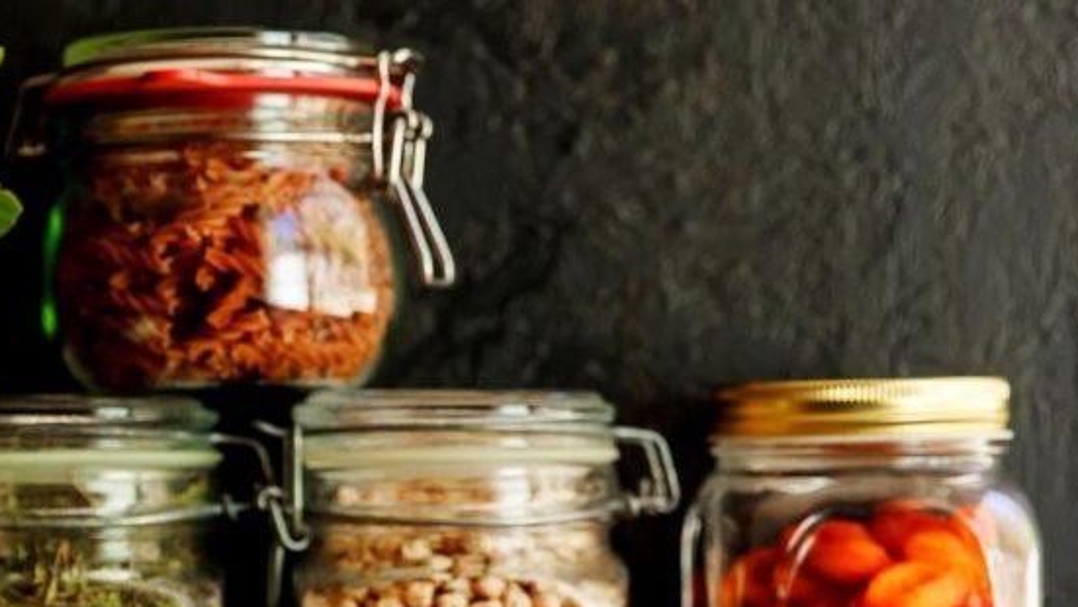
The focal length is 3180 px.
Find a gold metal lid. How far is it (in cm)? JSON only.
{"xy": [867, 408], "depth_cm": 96.3}
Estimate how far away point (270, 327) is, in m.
0.934
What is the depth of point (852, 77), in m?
1.040
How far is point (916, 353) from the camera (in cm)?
104.6
